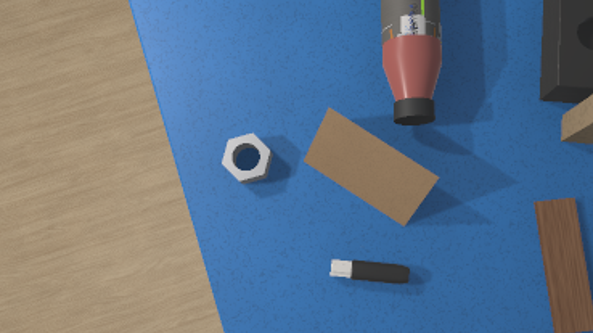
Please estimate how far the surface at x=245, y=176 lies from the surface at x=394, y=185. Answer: 10.9cm
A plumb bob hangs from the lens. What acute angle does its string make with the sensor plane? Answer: 79°
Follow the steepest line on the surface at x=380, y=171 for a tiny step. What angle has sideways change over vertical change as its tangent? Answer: 42°
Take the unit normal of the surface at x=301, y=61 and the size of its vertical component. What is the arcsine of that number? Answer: 90°
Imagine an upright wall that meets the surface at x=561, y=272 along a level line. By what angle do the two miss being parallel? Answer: 90°
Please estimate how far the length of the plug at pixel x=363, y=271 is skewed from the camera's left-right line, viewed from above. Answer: 6°
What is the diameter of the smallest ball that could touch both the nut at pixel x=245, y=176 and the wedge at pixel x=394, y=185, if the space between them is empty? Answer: 2.4cm
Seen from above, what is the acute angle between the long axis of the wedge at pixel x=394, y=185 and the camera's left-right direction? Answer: 34°
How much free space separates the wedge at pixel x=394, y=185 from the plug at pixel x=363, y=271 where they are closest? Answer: 2.9cm
